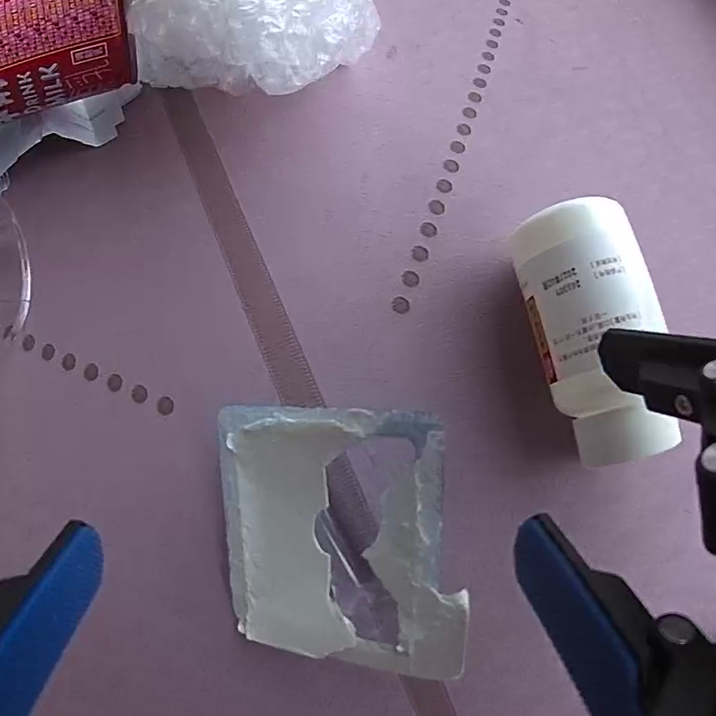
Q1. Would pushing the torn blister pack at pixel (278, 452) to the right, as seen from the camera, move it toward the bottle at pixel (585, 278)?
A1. yes

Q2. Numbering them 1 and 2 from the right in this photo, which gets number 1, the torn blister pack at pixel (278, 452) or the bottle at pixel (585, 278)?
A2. the bottle

